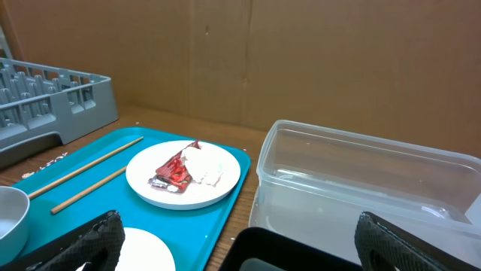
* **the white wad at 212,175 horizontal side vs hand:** Left.
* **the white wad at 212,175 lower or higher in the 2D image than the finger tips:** Higher.
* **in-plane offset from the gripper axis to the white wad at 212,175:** Left: 1.8 inches and down: 6.5 inches.
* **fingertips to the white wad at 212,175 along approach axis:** 11.0 inches.
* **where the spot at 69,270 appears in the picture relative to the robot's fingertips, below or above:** Below.
